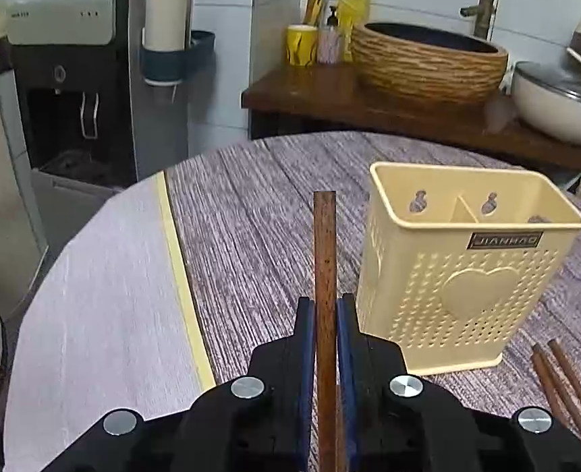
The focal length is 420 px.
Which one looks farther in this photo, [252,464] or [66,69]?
[66,69]

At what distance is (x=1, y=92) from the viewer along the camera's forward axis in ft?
2.328

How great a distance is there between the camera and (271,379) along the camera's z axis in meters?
0.088

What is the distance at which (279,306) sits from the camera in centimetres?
36.4

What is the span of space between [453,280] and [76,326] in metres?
0.304

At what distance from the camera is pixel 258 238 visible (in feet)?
1.436

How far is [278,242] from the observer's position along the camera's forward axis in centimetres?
43.4

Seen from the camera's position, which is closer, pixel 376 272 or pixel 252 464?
pixel 252 464

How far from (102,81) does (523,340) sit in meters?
0.763

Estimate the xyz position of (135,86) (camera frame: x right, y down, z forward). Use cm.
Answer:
(-30.2, -27.9, 71.9)

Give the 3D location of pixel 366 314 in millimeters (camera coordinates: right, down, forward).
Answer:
(52, 55, 282)

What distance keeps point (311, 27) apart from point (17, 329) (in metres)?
1.135

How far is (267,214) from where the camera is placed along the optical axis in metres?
0.476

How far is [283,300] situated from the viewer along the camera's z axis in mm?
371

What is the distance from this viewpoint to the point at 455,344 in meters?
0.290

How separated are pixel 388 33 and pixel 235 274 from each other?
86.6 centimetres

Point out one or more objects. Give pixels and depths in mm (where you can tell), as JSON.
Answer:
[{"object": "brown wooden chopstick", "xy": [325, 260]}, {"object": "cream perforated plastic utensil holder", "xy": [462, 268], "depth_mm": 234}]

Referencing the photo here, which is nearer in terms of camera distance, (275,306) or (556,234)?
(556,234)
